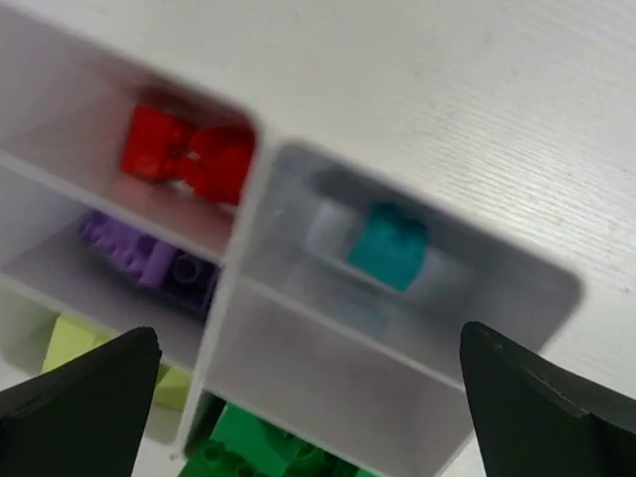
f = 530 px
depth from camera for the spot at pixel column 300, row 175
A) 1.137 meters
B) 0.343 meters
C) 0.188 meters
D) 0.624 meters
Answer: C) 0.188 meters
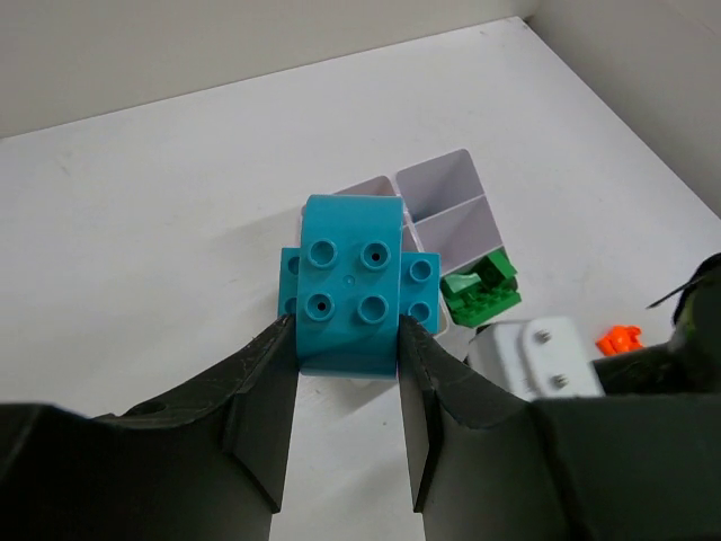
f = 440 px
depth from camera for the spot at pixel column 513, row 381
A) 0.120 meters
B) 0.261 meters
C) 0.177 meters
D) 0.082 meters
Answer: C) 0.177 meters
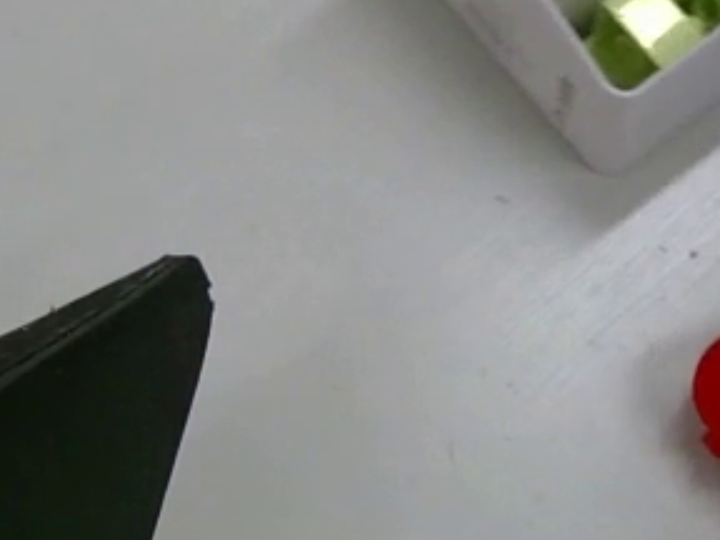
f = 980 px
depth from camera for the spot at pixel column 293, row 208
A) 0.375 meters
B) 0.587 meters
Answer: A) 0.375 meters
